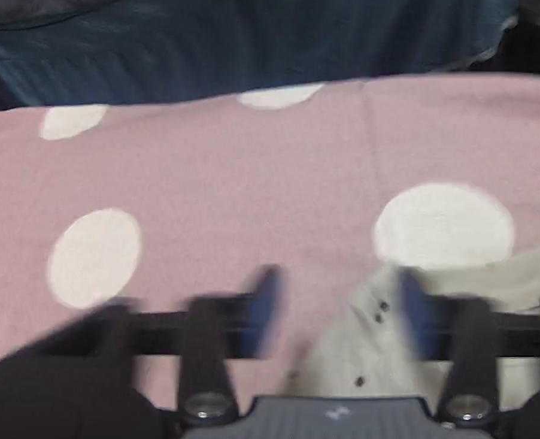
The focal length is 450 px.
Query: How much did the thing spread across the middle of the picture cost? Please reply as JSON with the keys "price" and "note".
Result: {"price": null, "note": "The photo can't tell me what it cost."}
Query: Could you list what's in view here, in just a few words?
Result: Pink cloth with white spots, dark blue-green cloth, pale cloth with dark marks, black gripper
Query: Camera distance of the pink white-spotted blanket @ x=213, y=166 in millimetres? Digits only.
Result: 279
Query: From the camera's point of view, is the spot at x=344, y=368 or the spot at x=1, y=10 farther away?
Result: spot at x=1, y=10
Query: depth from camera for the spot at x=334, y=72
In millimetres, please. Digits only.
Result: 694
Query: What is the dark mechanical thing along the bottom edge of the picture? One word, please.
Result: Gripper
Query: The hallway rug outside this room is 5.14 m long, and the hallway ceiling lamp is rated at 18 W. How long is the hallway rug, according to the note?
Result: The hallway rug is 5.14 m long.
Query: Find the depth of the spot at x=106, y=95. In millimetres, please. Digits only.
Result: 955
